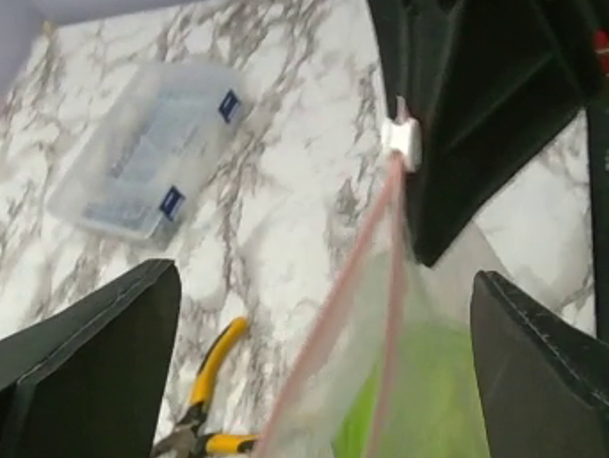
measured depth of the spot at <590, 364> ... 9.1cm
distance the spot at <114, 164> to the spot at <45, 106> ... 22.3cm
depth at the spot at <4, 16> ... 93.7cm
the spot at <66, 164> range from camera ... 79.7cm
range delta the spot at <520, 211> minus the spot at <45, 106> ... -32.2cm
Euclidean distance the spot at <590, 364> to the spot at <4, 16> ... 99.8cm
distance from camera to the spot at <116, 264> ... 68.5cm
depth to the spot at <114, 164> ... 71.6cm
